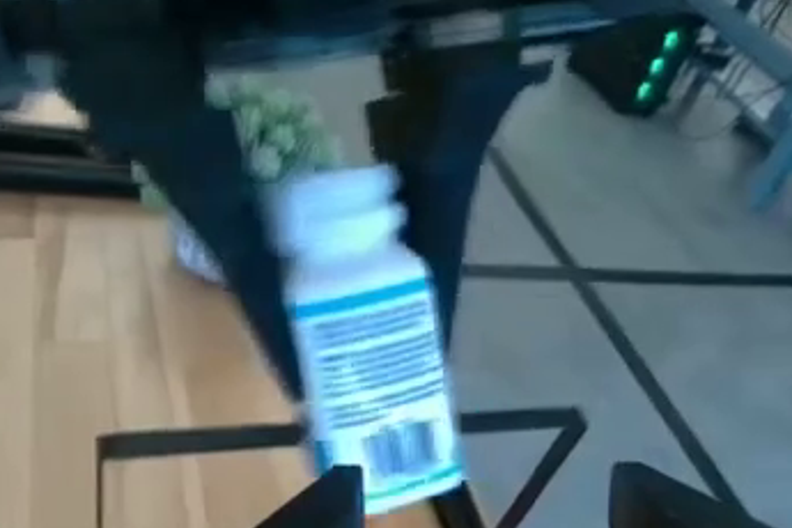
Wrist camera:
**Question:** What gripper opening do I need for the white-capped white bottle at pixel (361, 292)? Round it. Reply in plain English.
**Answer:** The breadth of the white-capped white bottle at pixel (361, 292) is about 3 centimeters.

**Question:** Estimate the physical length of the white-capped white bottle at pixel (361, 292) from the picture. Round it. Reply in plain English.
**Answer:** Taking its longest dimension, the white-capped white bottle at pixel (361, 292) measures about 8 centimeters.

**Question:** How far back from the lens is the white-capped white bottle at pixel (361, 292)? Round it. Reply in plain English.
**Answer:** The distance from the camera to the white-capped white bottle at pixel (361, 292) is 17 centimeters.

